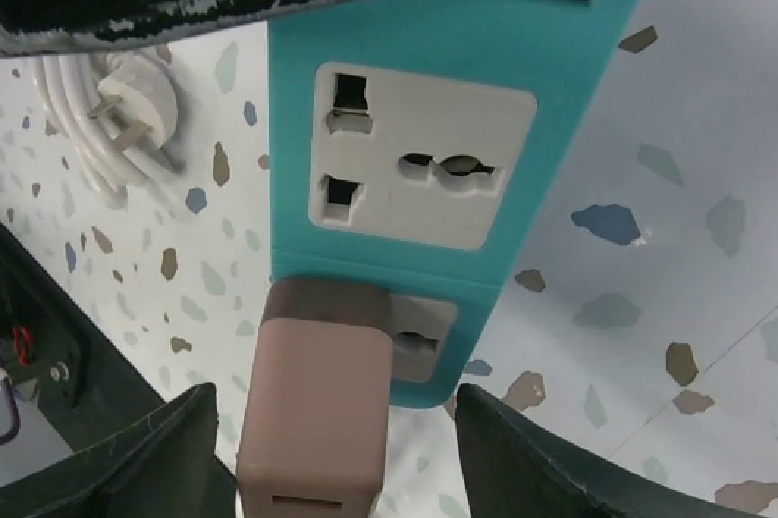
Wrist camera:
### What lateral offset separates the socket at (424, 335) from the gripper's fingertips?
right by 19mm

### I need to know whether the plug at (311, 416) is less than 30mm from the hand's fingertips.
nope

